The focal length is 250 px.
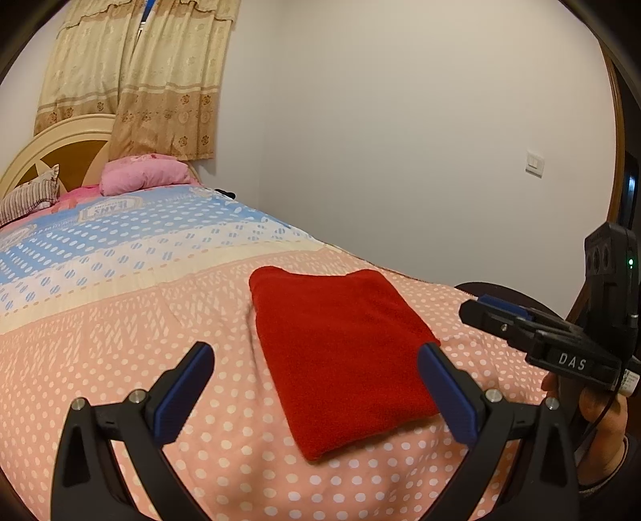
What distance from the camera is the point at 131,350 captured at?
0.743 ft

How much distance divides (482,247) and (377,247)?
2.009ft

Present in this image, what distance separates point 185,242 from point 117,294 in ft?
0.760

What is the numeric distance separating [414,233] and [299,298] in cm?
109.9

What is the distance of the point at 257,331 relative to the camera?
286 millimetres

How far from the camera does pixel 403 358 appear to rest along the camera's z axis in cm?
22.6

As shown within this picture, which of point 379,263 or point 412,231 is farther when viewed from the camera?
point 379,263

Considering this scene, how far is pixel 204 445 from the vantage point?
156 millimetres

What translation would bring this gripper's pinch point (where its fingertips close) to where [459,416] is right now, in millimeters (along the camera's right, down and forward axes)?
(50, 14, -67)

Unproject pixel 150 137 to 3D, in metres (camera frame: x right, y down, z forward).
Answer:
(-1.089, -0.916, 1.183)

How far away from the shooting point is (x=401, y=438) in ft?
0.610

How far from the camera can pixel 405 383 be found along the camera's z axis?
200 mm

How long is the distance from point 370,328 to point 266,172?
6.428ft

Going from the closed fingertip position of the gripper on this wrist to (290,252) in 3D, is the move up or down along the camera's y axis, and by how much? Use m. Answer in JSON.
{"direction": "up", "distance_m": 0.085}

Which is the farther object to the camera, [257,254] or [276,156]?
[276,156]

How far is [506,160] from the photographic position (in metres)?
0.757

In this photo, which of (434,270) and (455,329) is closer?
(455,329)

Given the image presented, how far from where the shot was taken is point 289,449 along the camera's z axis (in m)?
0.170

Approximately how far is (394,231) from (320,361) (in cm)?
120.9

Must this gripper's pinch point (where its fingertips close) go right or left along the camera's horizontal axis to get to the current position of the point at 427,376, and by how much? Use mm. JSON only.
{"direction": "right", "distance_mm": 51}

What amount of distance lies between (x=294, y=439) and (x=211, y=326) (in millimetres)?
185

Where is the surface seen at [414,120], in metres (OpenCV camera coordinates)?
(0.510, -0.785, 0.996)

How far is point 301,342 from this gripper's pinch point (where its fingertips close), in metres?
0.121

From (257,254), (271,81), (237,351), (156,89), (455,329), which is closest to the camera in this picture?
(237,351)

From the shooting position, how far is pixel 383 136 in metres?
1.149

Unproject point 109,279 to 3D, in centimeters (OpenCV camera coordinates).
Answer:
(-37.7, 0.8, 34.0)

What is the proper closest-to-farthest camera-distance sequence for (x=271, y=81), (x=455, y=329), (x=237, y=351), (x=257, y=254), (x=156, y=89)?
(x=237, y=351), (x=455, y=329), (x=257, y=254), (x=156, y=89), (x=271, y=81)
